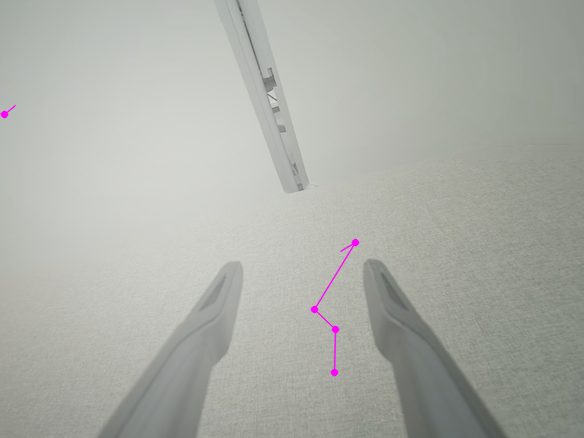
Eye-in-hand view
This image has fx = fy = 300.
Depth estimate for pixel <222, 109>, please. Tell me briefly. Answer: Its depth is about 0.606 m.
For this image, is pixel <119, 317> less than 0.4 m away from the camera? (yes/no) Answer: Yes.
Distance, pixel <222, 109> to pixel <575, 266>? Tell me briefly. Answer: Around 0.586 m.
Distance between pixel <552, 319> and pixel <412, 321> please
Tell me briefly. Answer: Roughly 0.166 m in a straight line.
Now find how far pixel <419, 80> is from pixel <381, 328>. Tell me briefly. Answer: About 0.610 m apart.
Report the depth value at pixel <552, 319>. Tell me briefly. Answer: About 0.178 m.
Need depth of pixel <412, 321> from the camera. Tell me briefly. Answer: Estimated at 0.078 m.
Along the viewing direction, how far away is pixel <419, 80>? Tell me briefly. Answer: Looks like 0.569 m.
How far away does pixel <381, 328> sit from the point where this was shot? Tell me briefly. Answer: Somewhere near 0.083 m.
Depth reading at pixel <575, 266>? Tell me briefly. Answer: It's roughly 0.202 m from the lens.
